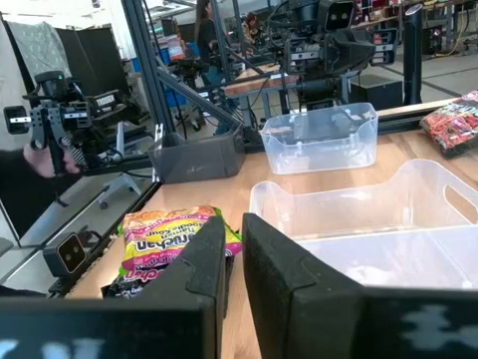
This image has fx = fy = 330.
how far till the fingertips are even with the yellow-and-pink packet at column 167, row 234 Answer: 0.219 meters
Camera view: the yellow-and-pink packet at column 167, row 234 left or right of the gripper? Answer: left
